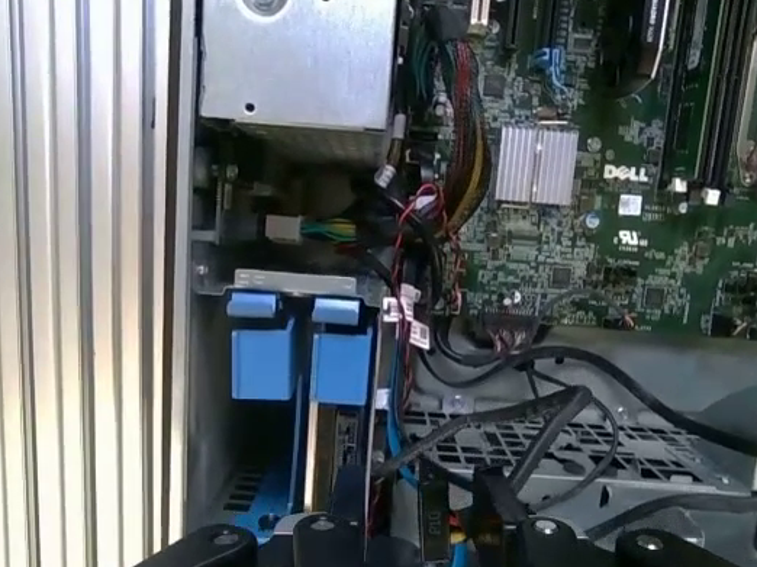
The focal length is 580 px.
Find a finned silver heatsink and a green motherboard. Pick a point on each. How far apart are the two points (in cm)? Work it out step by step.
Finned silver heatsink: pixel (537, 161), depth ≈ 32.6 cm
Green motherboard: pixel (679, 261), depth ≈ 34.2 cm
Gap across the image ≈ 10.6 cm
Depth gap = 34.2 − 32.6 = 1.6 cm
Straight-line distance = √(gap across the image² + depth gap²) = √(10.6² + 1.6²) = 10.7 cm
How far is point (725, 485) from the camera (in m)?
0.279
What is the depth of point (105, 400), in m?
0.379
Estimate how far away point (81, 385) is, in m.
0.377
